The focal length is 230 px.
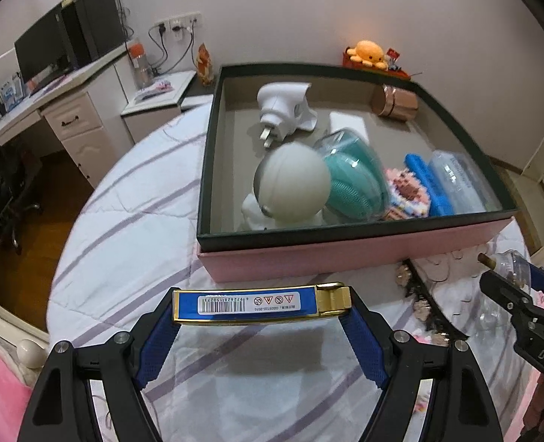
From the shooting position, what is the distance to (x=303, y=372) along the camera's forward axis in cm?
11.6

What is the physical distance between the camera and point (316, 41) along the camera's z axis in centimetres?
91.4

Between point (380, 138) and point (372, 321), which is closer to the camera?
point (372, 321)

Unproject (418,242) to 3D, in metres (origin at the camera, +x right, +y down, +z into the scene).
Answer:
(0.097, 0.014, 0.130)

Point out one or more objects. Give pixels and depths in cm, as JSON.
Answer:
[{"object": "storage box", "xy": [340, 255], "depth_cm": 12.9}, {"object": "white round lamp", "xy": [291, 184], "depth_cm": 11.3}]

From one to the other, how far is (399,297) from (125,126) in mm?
1188

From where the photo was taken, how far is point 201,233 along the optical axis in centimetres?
10.7

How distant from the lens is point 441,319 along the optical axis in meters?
0.124

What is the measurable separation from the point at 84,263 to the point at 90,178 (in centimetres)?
113.7

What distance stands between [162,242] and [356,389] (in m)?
0.171

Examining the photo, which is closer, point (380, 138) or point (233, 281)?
point (233, 281)

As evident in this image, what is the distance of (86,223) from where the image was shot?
6.60 inches

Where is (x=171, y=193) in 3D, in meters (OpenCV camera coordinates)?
(-0.087, -0.025, 0.188)

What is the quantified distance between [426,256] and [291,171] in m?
0.136

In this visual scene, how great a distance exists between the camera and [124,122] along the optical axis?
2.799 feet

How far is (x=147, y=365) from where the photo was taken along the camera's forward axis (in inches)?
2.35

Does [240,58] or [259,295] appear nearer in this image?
[259,295]

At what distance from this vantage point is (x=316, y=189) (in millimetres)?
118
